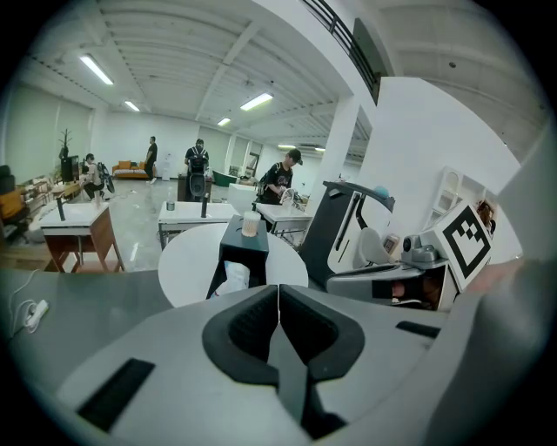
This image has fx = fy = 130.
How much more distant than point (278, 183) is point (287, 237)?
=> About 543 mm.
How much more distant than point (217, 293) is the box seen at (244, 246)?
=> About 120 mm.
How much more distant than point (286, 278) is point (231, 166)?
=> About 5170 mm.
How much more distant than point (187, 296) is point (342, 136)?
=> About 1342 mm.
